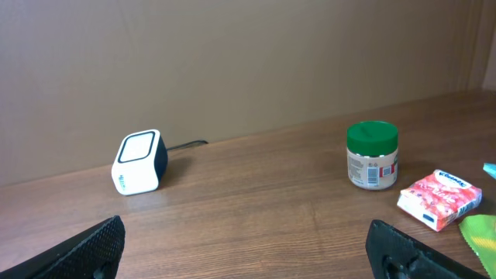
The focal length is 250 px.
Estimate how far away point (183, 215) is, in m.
0.41
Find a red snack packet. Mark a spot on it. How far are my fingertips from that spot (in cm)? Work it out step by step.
Where the fingertips would meet: pixel (245, 231), depth ≈ 9.5 cm
Red snack packet: pixel (439, 198), depth ≈ 29.1 cm
Forward = object depth - fingertip depth = 29.1 - 9.5 = 19.6 cm
Right of the fingertips ≈ 22.7 cm
Down from the fingertips ≈ 3.4 cm
Total distance = sqrt(forward^2 + right^2 + down^2) = sqrt(19.6^2 + 22.7^2 + 3.4^2) = 30.2 cm
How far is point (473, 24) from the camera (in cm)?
52.8
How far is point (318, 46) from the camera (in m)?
0.54
